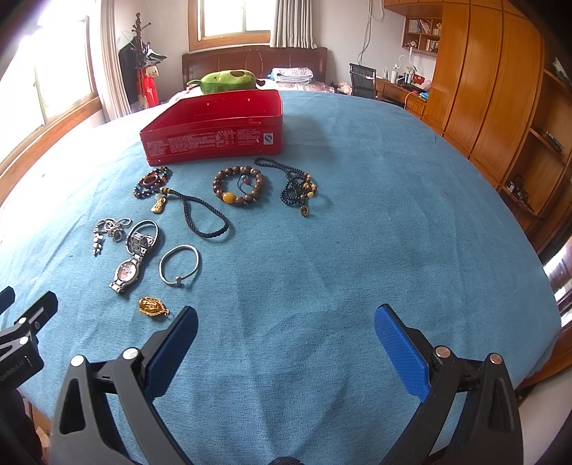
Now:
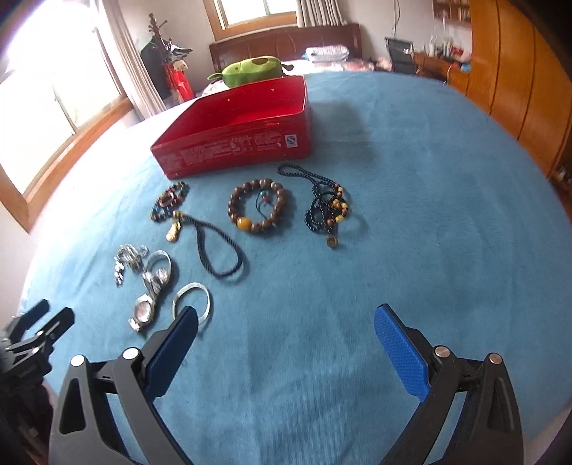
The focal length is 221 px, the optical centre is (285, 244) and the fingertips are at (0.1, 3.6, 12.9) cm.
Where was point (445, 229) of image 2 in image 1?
[395, 209]
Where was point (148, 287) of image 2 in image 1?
[131, 252]
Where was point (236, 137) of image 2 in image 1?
[222, 130]
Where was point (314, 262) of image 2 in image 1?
[290, 226]
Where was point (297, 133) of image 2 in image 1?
[274, 132]
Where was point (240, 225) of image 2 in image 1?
[225, 198]
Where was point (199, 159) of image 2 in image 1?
[184, 148]
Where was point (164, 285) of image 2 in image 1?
[149, 250]
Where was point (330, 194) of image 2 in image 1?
[301, 179]
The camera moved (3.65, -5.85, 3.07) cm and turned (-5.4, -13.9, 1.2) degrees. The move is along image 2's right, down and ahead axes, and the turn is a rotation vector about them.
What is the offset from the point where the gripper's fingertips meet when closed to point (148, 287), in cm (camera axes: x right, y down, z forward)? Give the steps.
Same point in image 1: (131, 252)
Lens distortion: too large to triangulate
Depth ≈ 20.3 cm
Right of the camera ≈ -14.9 cm
Down from the camera ≈ 4.6 cm
From the fingertips = (right, down, depth) − fingertips = (-14.9, 4.6, 20.3) − (0.1, 3.6, 12.9) = (-15.0, 1.0, 7.4) cm
Between the fingers? no
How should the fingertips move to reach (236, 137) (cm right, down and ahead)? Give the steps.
Same point in image 1: (222, 130)
Lens distortion: too large to triangulate
Depth ≈ 26.2 cm
Right of the camera ≈ -6.5 cm
Down from the camera ≈ -14.2 cm
From the fingertips = (right, down, depth) − fingertips = (-6.5, -14.2, 26.2) − (0.1, 3.6, 12.9) = (-6.6, -17.8, 13.3) cm
Between the fingers? no
